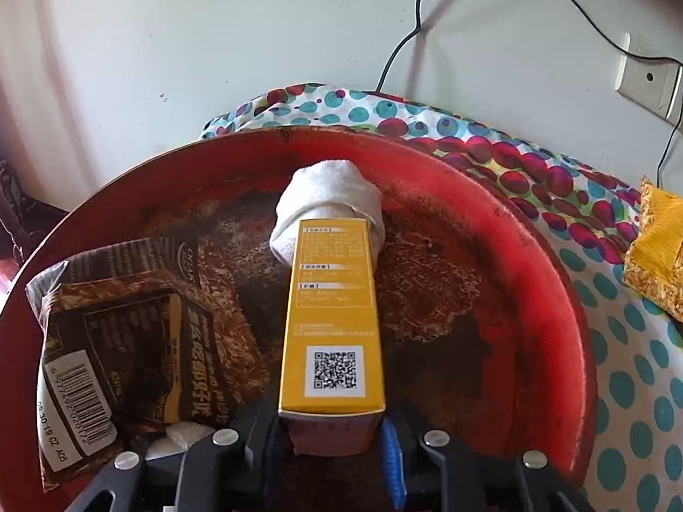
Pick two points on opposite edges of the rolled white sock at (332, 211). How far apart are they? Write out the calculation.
Physical span ≈ 5.6 cm
Opposite edges: (276, 215), (381, 209)
Apparent span = √((381 − 276)² + (215 − 209)²) = 105 px
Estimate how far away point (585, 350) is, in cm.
11.0
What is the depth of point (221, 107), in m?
0.50
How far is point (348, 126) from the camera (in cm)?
33.8
